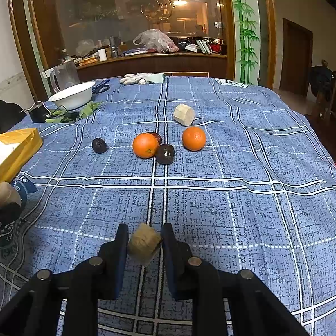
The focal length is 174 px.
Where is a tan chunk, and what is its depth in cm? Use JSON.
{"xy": [144, 243], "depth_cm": 9.9}
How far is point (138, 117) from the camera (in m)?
0.326
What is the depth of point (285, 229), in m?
0.135
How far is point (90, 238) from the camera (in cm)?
16.3
